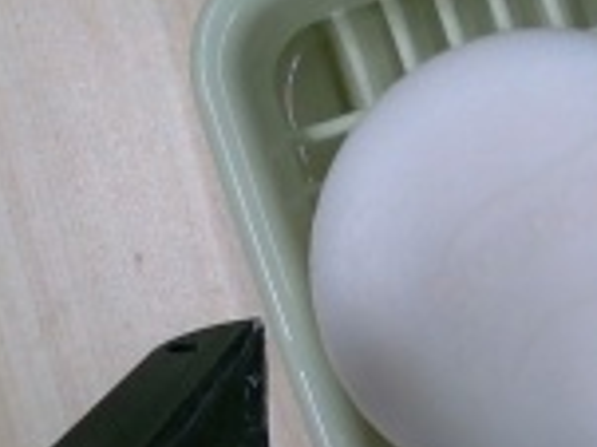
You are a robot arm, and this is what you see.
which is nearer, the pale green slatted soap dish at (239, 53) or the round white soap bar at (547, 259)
Of the two, the pale green slatted soap dish at (239, 53) and the round white soap bar at (547, 259), the one nearest the camera is the round white soap bar.

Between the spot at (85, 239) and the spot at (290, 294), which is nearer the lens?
Of the spot at (290, 294) and the spot at (85, 239), the camera is closer to the spot at (290, 294).

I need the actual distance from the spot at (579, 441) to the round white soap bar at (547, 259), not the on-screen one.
Taking depth into account, the spot at (579, 441) and the round white soap bar at (547, 259) are 2.4 centimetres apart.

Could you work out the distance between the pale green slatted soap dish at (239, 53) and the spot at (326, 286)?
The actual distance between the pale green slatted soap dish at (239, 53) and the spot at (326, 286) is close to 4.4 centimetres.

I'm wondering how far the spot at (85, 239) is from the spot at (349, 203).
The vector from the spot at (349, 203) to the spot at (85, 239) has a length of 8.2 centimetres.

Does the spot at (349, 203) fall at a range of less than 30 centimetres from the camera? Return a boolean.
true

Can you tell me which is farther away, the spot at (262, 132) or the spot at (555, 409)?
Of the spot at (262, 132) and the spot at (555, 409), the more distant from the viewpoint is the spot at (262, 132).

